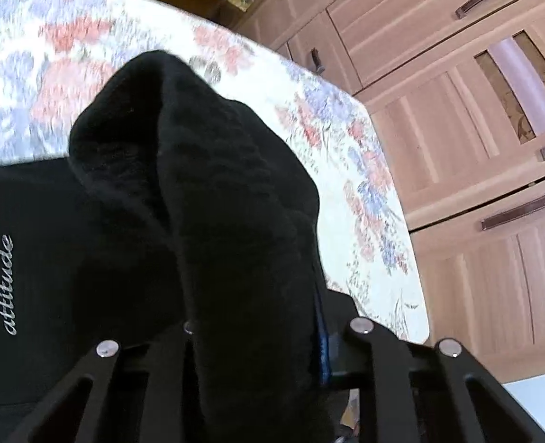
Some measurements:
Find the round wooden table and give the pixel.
The camera can't see the round wooden table from here.
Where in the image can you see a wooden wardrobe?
column 519, row 124
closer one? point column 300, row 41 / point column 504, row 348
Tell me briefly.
Point column 504, row 348, it seems.
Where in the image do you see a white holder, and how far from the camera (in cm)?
I can't find the white holder in this picture.
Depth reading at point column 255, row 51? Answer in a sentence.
It's about 44 cm away.
